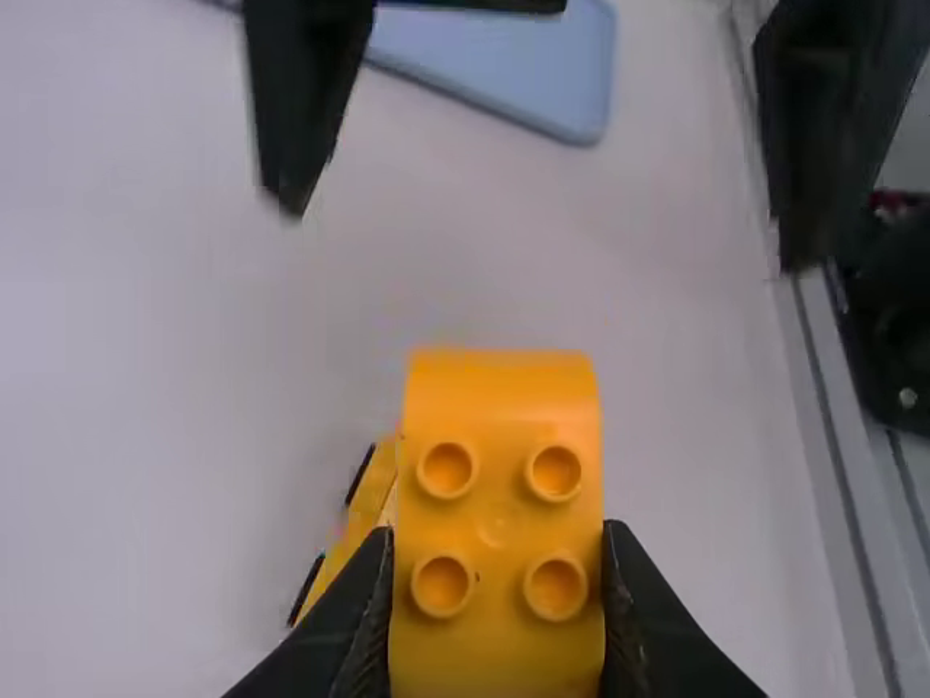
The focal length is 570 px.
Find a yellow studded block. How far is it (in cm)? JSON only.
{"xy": [496, 614], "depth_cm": 8.2}
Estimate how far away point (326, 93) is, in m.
0.116
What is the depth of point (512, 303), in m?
0.329
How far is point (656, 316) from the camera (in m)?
0.362
